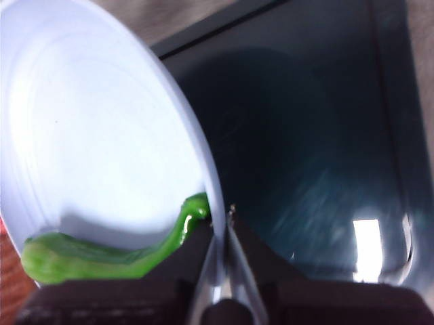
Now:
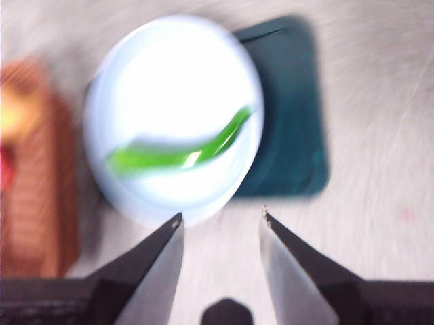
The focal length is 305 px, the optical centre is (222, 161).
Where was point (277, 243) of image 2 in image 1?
on the gripper
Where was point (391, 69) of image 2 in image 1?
out of view
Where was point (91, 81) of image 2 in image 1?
hidden
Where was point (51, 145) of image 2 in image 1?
hidden
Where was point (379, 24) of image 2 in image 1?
out of view
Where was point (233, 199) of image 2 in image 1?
hidden
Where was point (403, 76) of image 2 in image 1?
out of view
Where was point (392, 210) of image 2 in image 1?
out of view
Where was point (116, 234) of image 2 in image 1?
hidden
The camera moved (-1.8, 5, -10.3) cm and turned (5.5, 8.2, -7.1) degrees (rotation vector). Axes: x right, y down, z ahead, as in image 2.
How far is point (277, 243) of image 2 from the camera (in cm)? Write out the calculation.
In image 1: it moves with the camera, so can't triangulate
Depth ~ 10.3 cm
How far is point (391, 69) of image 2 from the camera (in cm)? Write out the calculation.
In image 1: out of view, so can't triangulate
Depth ~ 23.1 cm
